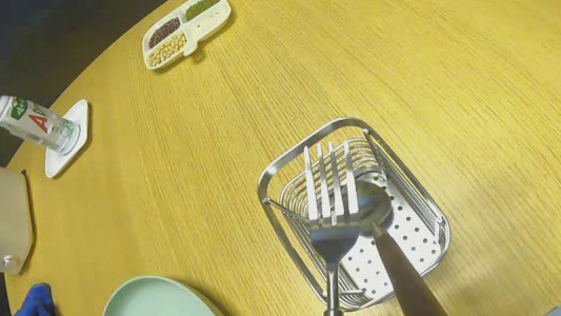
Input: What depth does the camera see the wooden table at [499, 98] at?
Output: 24.2 cm
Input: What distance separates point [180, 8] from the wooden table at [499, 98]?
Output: 50.1 cm
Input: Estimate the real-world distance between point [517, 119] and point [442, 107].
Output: 6.6 cm
